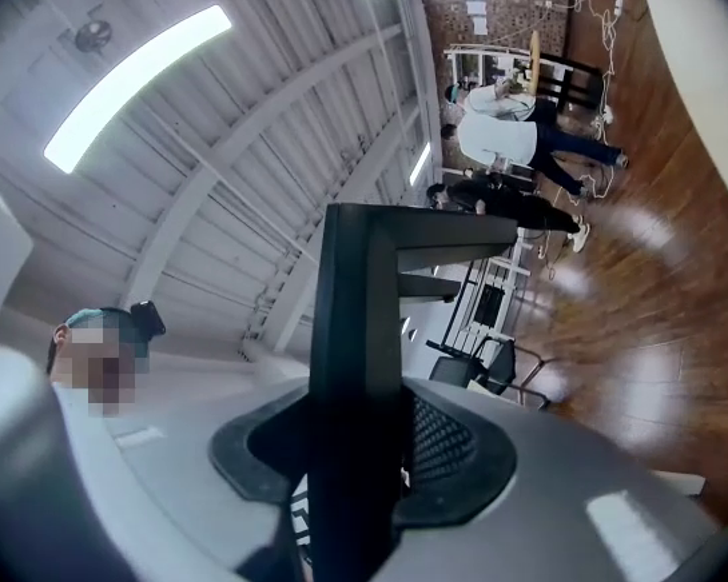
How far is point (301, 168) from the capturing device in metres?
1.98

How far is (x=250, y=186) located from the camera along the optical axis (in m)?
1.58

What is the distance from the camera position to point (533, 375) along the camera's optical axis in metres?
1.54

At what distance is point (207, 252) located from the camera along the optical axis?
4.895ft

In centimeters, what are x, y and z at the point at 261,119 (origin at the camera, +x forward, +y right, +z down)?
(113.1, -79.5, -130.1)

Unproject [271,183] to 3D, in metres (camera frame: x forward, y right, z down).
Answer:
(1.761, -0.935, -1.076)

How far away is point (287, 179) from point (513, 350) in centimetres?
272.8

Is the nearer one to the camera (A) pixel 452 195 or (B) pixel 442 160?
(A) pixel 452 195

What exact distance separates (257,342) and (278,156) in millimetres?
2074

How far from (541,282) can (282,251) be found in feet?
10.83

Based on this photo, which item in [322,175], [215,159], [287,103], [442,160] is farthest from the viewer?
[442,160]

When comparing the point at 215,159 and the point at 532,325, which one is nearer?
the point at 215,159

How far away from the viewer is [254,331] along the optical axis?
2.25m

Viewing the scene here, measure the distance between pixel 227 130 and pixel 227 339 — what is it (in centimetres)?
204.7

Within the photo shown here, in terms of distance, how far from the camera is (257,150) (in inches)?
57.90

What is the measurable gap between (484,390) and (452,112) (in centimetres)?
501.4

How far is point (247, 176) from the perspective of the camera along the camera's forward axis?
152.3 cm

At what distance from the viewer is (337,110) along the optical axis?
198.7 centimetres

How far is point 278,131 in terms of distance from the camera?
154.5cm

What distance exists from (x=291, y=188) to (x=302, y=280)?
1067mm

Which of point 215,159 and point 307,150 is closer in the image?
point 215,159

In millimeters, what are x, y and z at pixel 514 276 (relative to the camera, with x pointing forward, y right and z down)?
(3365, 2944, -243)

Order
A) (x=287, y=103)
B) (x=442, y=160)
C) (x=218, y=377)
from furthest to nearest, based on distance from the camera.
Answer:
1. (x=442, y=160)
2. (x=218, y=377)
3. (x=287, y=103)
